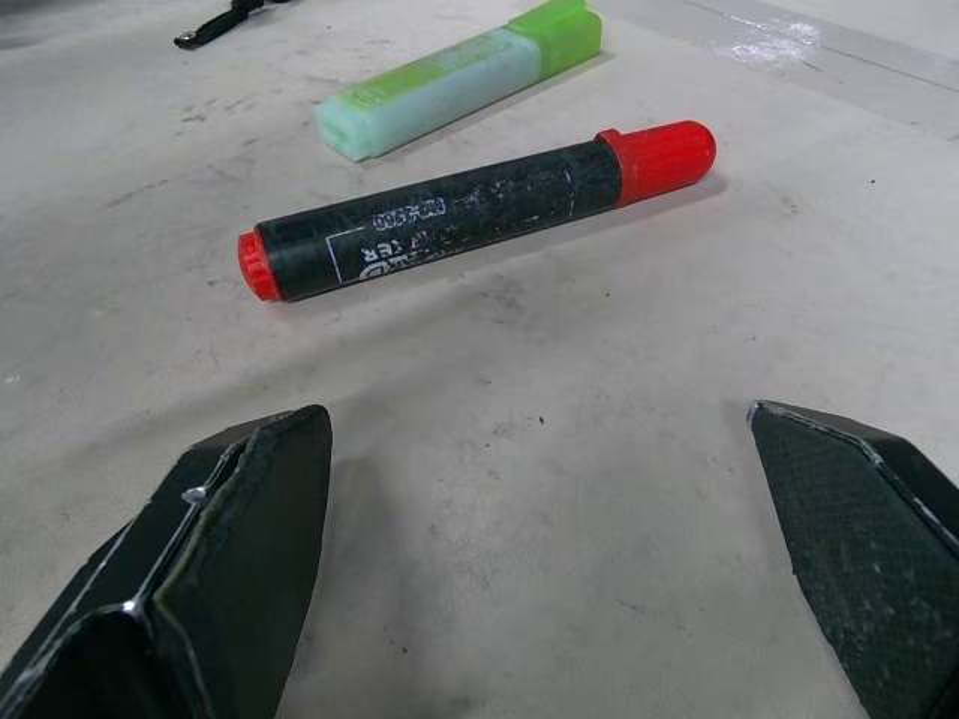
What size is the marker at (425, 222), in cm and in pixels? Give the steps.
Physical size ≈ 12.1 cm
Opposite edges: (241, 271), (715, 146)
Apparent size = √((715 − 241)² + (271 − 146)²) = 490 px
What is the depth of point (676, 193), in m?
0.158
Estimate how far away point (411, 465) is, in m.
0.105
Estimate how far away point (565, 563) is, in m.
0.093
